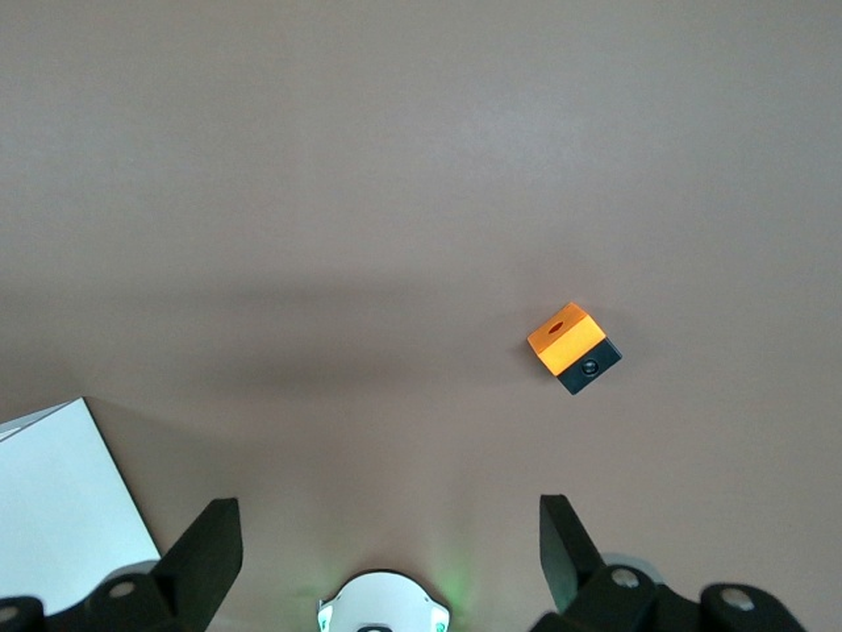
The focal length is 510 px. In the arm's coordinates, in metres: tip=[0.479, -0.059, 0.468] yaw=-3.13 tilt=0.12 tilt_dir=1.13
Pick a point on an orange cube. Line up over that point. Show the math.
Orange cube: pixel (574, 348)
Going straight down, the gripper lands at: (431, 283)
Error right in the image ≈ 0.159 m
Error up in the image ≈ -0.063 m
Image right, in the arm's axes = (cos(yaw), sin(yaw)) = (cos(-3.13), sin(-3.13)) = (-1.000, -0.012)
Image up, in the arm's axes = (-sin(yaw), cos(yaw)) = (0.012, -1.000)
Move = error right * image right + error up * image up = 0.159 * (-1.000, -0.012) + (-0.063) * (0.012, -1.000) = (-0.160, 0.061) m
New position = tip + move = (0.479, -0.059) + (-0.160, 0.061) = (0.319, 0.002) m
Distance to move = sqrt((-0.160)^2 + 0.061^2) = 0.171 m
Lined up before the move (within 0.02 m)? 0.171 >= 0.02, so no
